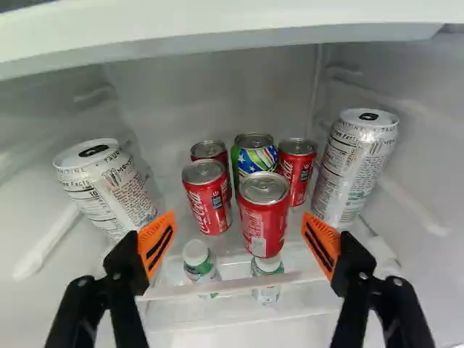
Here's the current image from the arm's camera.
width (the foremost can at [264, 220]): 5.1 cm
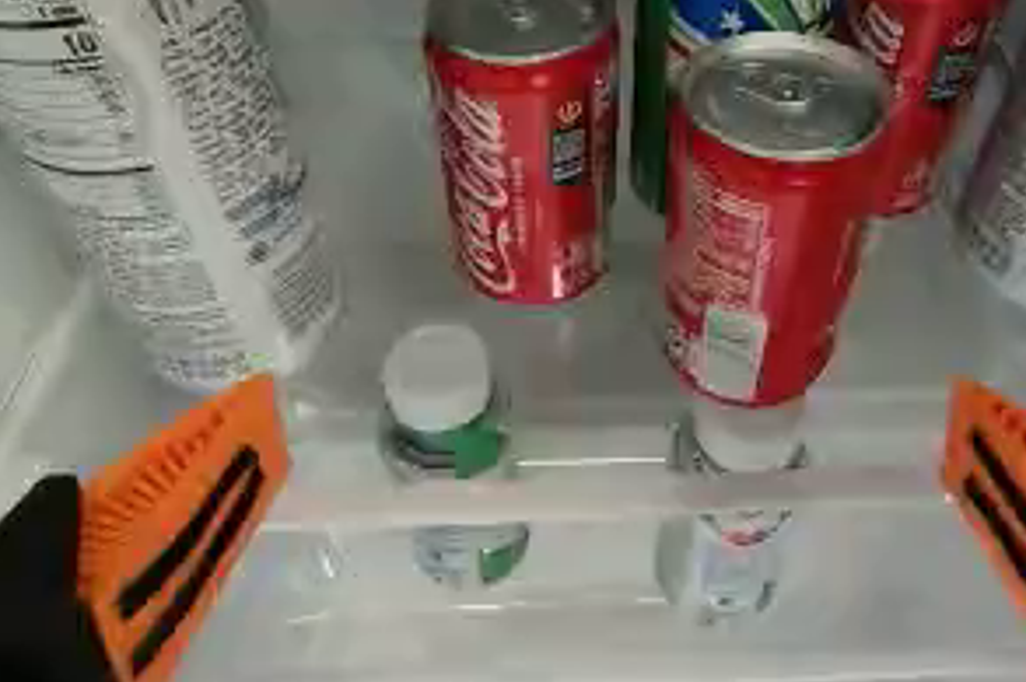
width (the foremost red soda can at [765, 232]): 5.3 cm
